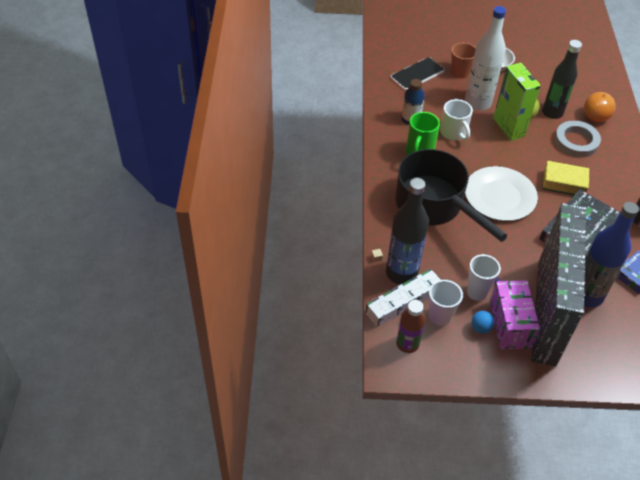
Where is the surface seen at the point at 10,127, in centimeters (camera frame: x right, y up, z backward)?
(-127.5, 46.3, -331.3)

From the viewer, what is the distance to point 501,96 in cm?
213.2

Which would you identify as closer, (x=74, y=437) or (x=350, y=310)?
(x=74, y=437)

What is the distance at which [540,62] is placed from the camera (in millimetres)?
2362

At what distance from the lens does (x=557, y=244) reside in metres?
1.69

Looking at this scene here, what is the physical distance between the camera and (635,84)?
11.785 ft

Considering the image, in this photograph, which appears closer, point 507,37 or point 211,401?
point 211,401

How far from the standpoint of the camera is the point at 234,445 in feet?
6.93

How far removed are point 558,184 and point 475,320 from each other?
1.610 feet

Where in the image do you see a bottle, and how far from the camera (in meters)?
[608,256], 1.678 meters

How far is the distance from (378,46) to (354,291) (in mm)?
885

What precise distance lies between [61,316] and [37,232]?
0.40 m

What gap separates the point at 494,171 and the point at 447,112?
218 millimetres

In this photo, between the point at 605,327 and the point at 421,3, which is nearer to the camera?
the point at 605,327

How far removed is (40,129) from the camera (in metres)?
3.31

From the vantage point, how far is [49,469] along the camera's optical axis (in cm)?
240.7

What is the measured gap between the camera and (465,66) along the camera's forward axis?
7.425 feet

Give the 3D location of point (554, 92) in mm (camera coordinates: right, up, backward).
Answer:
(626, 394, -2147)
